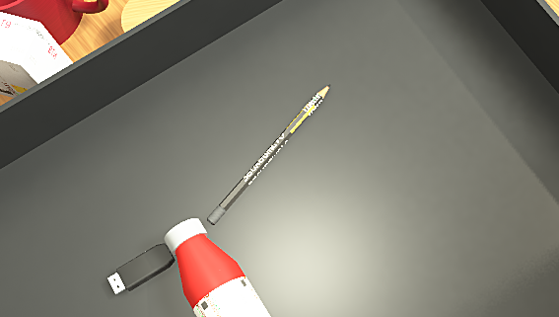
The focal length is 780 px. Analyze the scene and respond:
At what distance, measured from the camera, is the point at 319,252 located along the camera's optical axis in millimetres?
595

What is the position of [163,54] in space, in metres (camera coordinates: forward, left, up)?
(0.638, 0.094, 0.084)

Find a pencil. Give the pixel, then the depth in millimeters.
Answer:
[266, 157], 617 millimeters

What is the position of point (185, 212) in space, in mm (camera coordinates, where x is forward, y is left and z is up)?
(617, 74, -43)

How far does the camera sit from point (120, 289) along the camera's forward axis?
0.594m

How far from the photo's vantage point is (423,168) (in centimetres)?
60.8

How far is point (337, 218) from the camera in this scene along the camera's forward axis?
1.976 ft

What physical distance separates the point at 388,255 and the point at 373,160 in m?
0.077

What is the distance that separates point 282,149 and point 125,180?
0.421 ft

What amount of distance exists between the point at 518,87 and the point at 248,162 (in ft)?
0.739

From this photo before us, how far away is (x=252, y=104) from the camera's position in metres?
0.642

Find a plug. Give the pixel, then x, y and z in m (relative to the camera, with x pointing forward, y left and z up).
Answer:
[142, 269], at (0.595, 0.104, -0.084)

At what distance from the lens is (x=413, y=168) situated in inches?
23.98

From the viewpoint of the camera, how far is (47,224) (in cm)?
62.6

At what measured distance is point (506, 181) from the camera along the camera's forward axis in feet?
1.961
